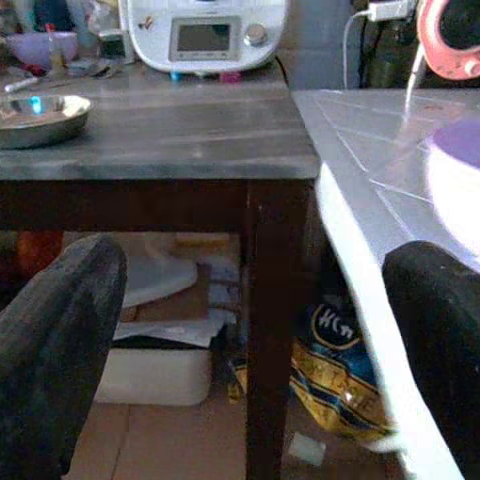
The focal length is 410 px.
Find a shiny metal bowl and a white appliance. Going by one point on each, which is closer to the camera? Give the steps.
Shiny metal bowl: pixel (37, 129), depth ≈ 39.5 cm
White appliance: pixel (179, 35), depth ≈ 68.4 cm
Depths: 39.5 < 68.4
Answer: shiny metal bowl
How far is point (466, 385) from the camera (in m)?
0.07
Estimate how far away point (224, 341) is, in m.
0.83
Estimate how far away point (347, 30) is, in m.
0.82
